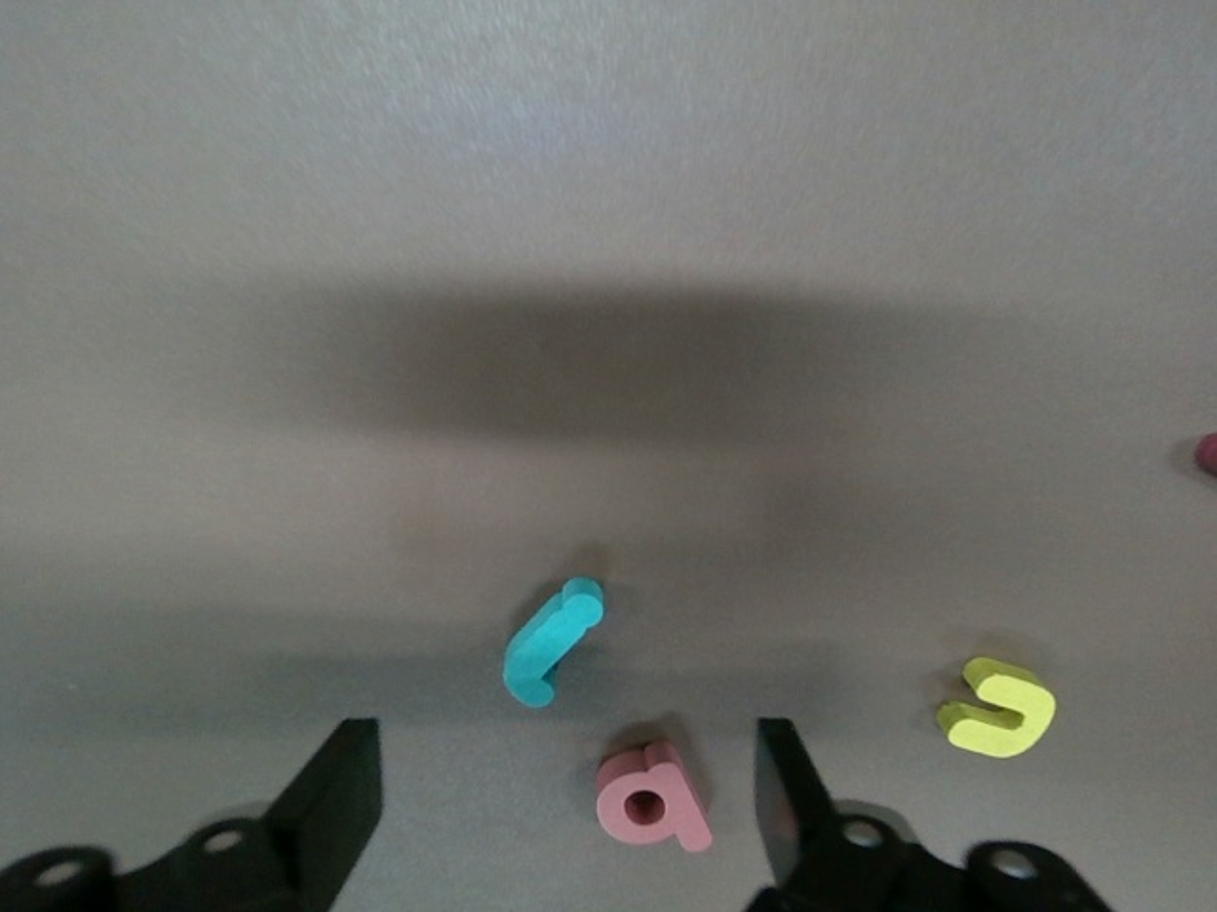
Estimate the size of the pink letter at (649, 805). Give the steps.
Actual span ≈ 2.5 cm
Edge pixels: (599, 821), (692, 792)
Span in the image = sqrt((692 - 599)^2 + (821 - 792)^2) = 97 px
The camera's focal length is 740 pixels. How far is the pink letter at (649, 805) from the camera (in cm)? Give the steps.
Depth = focal length * actual span / span in the image = 740 * 2.5 / 97 = 19.1 cm
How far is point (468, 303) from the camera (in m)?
0.147
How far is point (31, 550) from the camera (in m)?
0.160
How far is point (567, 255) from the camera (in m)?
0.144
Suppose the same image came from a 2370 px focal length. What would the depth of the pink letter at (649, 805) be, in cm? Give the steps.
Depth = focal length * actual span / span in the image = 2370 * 2.5 / 97 = 61.1 cm
